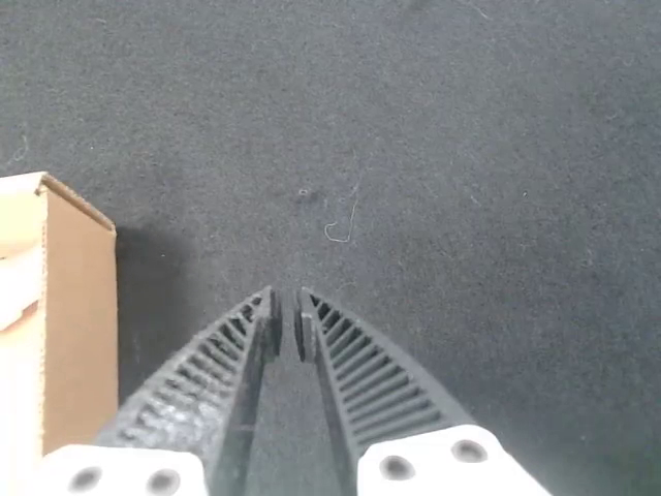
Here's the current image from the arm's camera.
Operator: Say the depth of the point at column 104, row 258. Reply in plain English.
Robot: Relative to the camera, the point at column 104, row 258 sits at a depth of 187 millimeters.
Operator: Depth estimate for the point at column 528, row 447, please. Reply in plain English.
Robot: Looking through the camera, the point at column 528, row 447 is about 158 millimeters away.
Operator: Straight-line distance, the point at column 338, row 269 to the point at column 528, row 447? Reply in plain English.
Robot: A string stretched from the point at column 338, row 269 to the point at column 528, row 447 would measure 90 millimeters.
